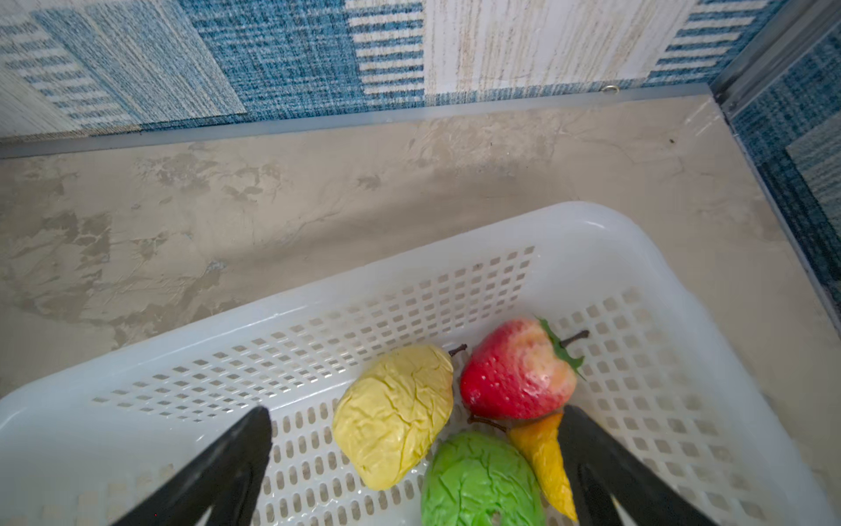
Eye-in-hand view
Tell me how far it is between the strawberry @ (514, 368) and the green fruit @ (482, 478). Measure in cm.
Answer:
6 cm.
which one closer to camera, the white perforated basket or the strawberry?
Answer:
The white perforated basket.
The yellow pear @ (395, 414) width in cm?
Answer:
5 cm.
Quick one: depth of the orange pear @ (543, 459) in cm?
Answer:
17 cm.
